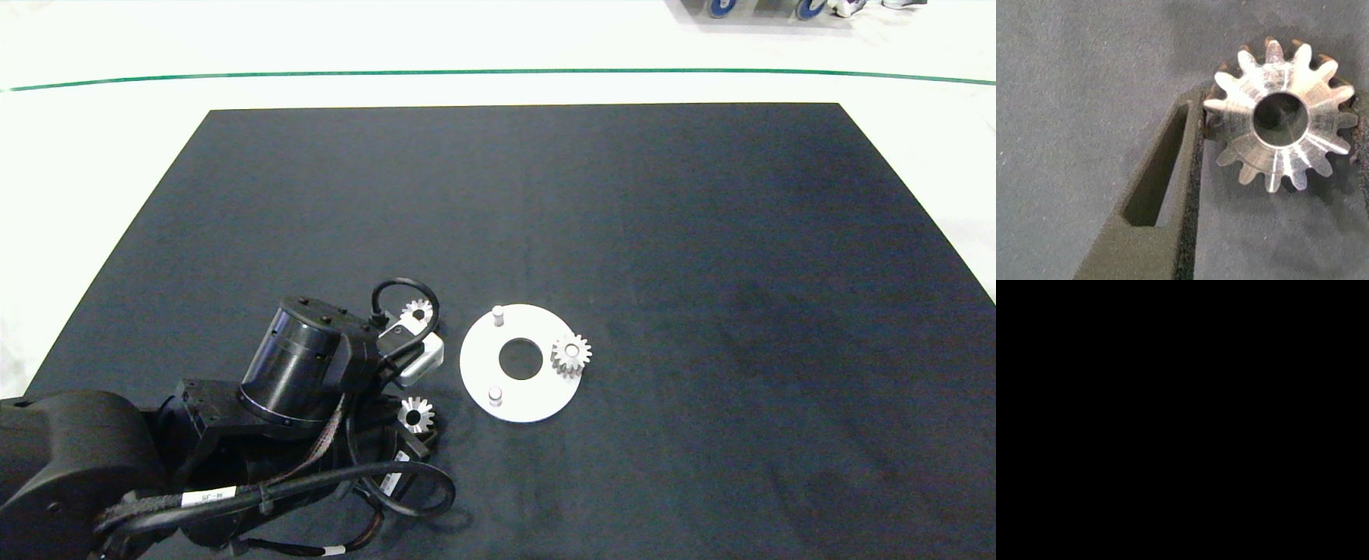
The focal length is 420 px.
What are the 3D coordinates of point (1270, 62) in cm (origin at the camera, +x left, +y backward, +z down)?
(-2.5, -11.5, -2.2)

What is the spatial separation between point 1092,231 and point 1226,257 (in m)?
0.048

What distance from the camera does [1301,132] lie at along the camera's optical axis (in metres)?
0.117

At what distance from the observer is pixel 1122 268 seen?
0.240 ft

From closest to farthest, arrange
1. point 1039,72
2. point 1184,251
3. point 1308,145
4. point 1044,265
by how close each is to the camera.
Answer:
1. point 1184,251
2. point 1308,145
3. point 1039,72
4. point 1044,265

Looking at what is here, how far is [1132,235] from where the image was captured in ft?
0.256

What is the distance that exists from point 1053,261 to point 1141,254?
9.9 centimetres

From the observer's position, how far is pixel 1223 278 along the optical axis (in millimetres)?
157

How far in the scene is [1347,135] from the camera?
0.132 meters

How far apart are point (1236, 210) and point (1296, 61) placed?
0.059 meters

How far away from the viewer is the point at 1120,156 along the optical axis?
14.7cm

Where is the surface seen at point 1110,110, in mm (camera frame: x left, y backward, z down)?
(23, -143, -10)

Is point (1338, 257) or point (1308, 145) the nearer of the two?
point (1308, 145)

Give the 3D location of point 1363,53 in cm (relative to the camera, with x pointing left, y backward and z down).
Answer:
(-5.7, -12.6, -2.7)

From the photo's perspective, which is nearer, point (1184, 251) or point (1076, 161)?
point (1184, 251)

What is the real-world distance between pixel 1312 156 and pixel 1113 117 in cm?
6.6

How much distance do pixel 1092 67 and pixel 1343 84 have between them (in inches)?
3.13

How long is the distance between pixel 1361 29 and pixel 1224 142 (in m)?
0.057

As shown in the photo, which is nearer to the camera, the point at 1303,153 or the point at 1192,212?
the point at 1192,212

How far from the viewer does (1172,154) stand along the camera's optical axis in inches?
4.21

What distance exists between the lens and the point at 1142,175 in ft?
0.303

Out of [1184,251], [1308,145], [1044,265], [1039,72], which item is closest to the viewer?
[1184,251]

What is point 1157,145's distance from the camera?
0.101 m
